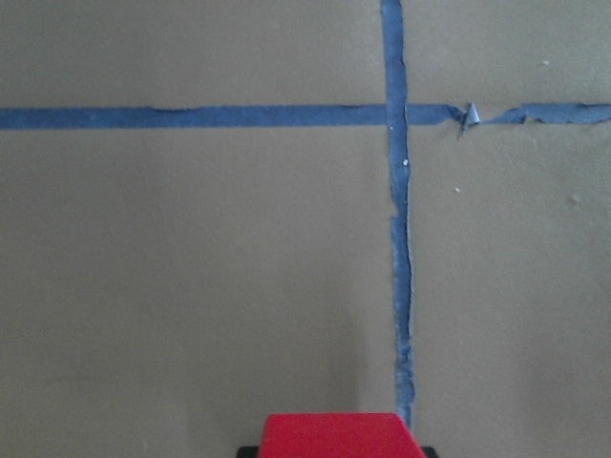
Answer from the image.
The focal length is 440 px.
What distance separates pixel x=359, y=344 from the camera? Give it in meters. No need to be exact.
0.19 m

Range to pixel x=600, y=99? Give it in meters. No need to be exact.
0.21 m

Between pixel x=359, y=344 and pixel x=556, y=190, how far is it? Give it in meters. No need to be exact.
0.12 m

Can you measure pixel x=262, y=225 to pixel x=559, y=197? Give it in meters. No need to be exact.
0.14 m

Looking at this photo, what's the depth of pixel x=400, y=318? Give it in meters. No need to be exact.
0.20 m

